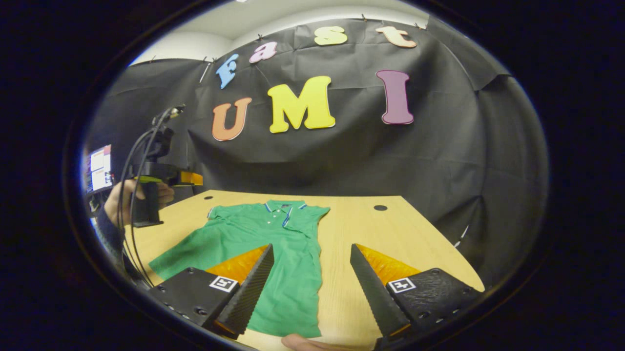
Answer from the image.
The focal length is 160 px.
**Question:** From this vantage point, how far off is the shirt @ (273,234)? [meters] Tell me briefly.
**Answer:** 0.405 metres, roughly.

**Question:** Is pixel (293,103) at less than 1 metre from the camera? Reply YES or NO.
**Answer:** YES

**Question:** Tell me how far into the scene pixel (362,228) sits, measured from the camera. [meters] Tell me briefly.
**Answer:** 0.419 metres from the camera.

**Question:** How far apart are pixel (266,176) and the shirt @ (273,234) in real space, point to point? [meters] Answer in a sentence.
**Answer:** I'd say 0.471 metres.

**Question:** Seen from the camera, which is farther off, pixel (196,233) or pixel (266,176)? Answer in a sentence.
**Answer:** Pixel (266,176) is the farther one.

